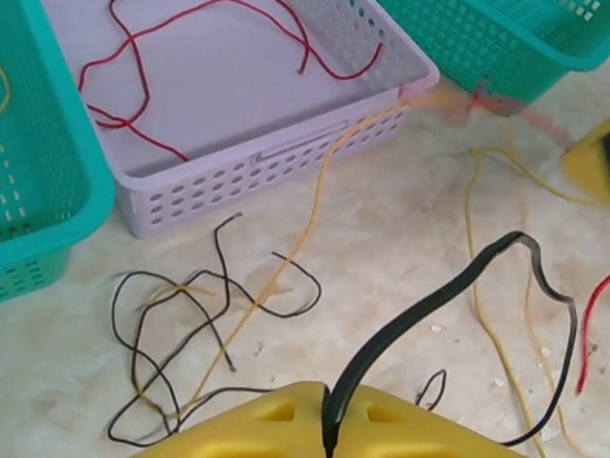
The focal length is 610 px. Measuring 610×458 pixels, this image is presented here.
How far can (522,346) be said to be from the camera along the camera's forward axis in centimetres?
43.4

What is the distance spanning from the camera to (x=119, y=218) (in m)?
0.436

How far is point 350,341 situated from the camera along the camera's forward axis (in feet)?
1.361

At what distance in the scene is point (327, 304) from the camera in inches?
16.80

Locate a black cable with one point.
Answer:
(452, 287)

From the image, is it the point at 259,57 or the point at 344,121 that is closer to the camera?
the point at 344,121

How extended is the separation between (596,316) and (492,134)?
183mm

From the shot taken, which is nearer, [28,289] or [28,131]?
[28,289]

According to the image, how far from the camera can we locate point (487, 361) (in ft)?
1.388

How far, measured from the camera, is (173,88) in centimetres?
50.7

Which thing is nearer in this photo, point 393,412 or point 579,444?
point 393,412

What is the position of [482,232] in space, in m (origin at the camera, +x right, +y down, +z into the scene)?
(0.143, 0.002, 0.483)

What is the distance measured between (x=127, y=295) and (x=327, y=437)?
0.352 m

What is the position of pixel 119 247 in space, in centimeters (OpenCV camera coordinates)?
(-12.8, 1.2, 42.4)

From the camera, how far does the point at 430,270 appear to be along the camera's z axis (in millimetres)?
455

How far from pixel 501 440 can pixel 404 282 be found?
4.83 inches

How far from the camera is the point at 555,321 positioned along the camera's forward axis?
17.69 inches

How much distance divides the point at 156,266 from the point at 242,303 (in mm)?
65
